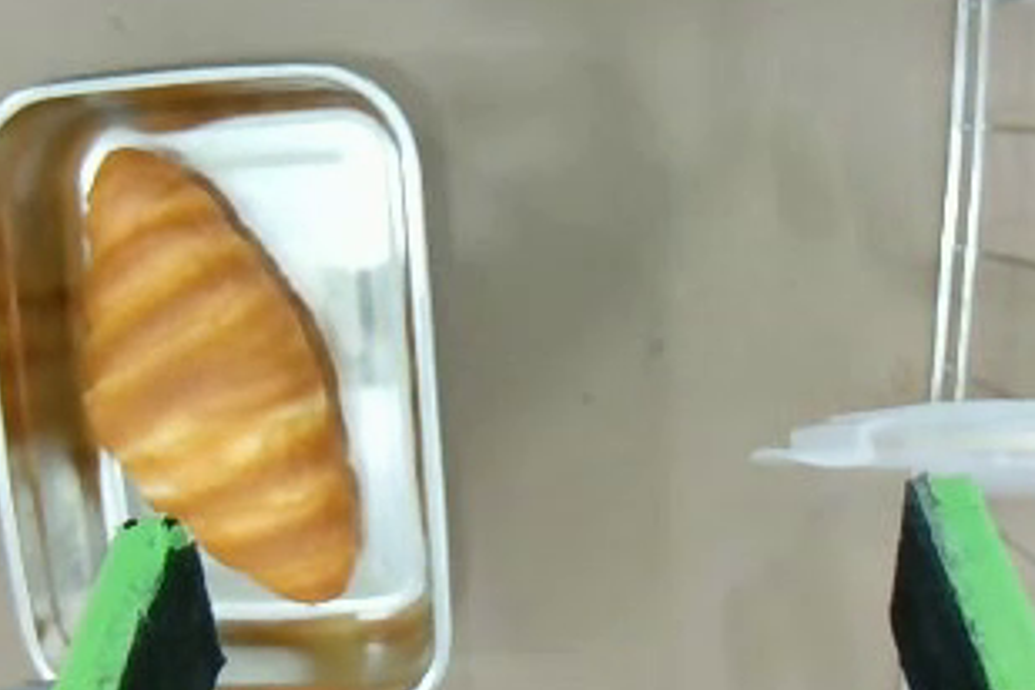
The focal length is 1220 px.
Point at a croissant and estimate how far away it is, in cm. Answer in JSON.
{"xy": [205, 360], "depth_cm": 32.7}
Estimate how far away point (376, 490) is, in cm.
37.1
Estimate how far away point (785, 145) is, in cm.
36.0
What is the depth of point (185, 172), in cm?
35.9
